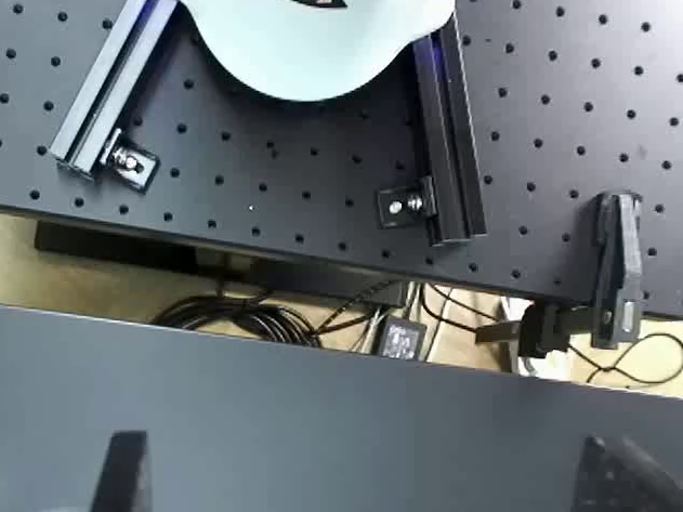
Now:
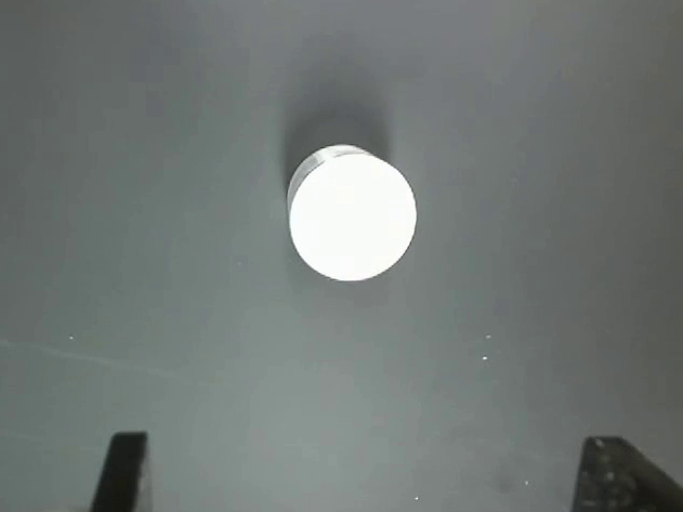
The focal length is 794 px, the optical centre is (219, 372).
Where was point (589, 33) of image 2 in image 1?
[124, 383]
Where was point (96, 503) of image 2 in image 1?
on the gripper
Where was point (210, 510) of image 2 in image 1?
out of view
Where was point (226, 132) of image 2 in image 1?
out of view
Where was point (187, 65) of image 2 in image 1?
out of view
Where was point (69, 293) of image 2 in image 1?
out of view
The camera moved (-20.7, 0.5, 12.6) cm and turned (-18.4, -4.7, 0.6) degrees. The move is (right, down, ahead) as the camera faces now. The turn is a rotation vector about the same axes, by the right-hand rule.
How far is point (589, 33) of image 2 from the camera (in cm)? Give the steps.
Same point in image 1: (124, 383)
Lens distortion: small
Corrected for the turn = (124, 383) rotated by (18.4, 4.7, -0.6) degrees = (186, 121)
Shift in x = 186 - 589 = -403 px
Pixels from centre = 186 - 219 = -33 px
Depth = (focal length * move right - pixels from centre * move ahead) / shift = (794 * (-20.7) - (-33) * 12.6) / (-403) = (-16435.8 - (-415.8)) / (-403) = -16020 / (-403) = 39.8 cm
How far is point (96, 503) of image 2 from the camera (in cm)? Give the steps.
Same point in image 1: it moves with the camera, so can't triangulate
Depth ~ 12.9 cm
